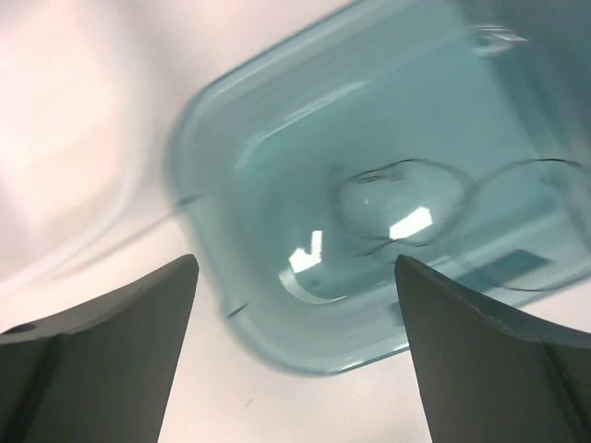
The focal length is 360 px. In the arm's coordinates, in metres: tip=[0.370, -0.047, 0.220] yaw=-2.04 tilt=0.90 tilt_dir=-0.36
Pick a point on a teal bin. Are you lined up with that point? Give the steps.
Teal bin: pixel (394, 131)
Going straight down, the gripper lands at: (328, 241)
Offset right in the picture ≈ 0.066 m
Offset up in the picture ≈ 0.109 m
Picture right, in the arm's axes = (cos(yaw), sin(yaw)) = (cos(-2.04), sin(-2.04)) = (-0.452, -0.892)
Picture up, in the arm's axes = (-sin(yaw), cos(yaw)) = (0.892, -0.452)
Move = offset right × picture right + offset up × picture up = 0.066 × (-0.452, -0.892) + 0.109 × (0.892, -0.452) = (0.067, -0.108) m
New position = tip + move = (0.370, -0.047) + (0.067, -0.108) = (0.437, -0.155) m
Distance to move = √(0.067² + (-0.108)²) = 0.127 m
Lined up (within 0.02 m)? 0.127 ≥ 0.02, so no
